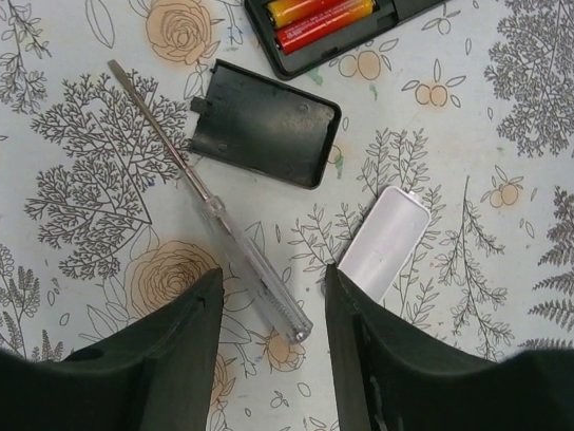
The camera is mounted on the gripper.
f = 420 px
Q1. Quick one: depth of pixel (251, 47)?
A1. 0.174 meters

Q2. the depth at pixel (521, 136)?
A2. 0.205 meters

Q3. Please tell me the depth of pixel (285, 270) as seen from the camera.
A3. 0.184 meters

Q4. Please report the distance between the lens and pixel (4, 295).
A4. 0.159 meters

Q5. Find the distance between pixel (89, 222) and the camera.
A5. 0.164 meters

